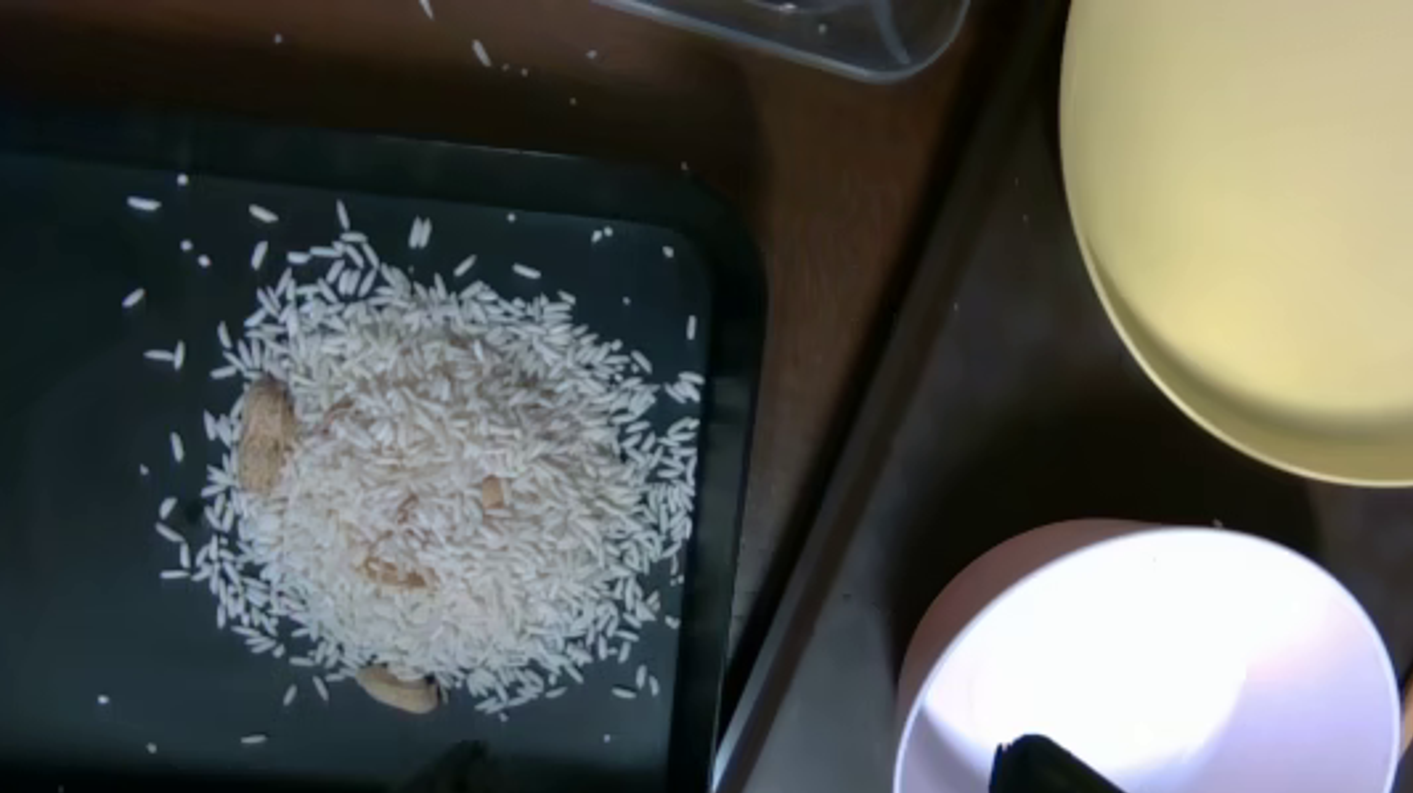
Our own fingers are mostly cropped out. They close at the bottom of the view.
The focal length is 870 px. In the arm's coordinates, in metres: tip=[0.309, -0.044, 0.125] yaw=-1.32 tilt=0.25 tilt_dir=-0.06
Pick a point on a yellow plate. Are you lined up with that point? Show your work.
Yellow plate: at (1324, 149)
Spot straight below the gripper: (700, 499)
Error right in the image ≈ 0.154 m
Error up in the image ≈ 0.089 m
Image right, in the arm's axes = (cos(yaw), sin(yaw)) = (cos(-1.32), sin(-1.32)) = (0.248, -0.969)
Image up, in the arm's axes = (-sin(yaw), cos(yaw)) = (0.969, 0.248)
Move = error right · image right + error up · image up = 0.154 · (0.248, -0.969) + 0.089 · (0.969, 0.248) = (0.124, -0.127) m
New position = tip + move = (0.309, -0.044) + (0.124, -0.127) = (0.433, -0.171) m
Distance to move = √(0.124² + (-0.127)²) = 0.177 m
Lined up (within 0.02 m)? 0.177 ≥ 0.02, so no
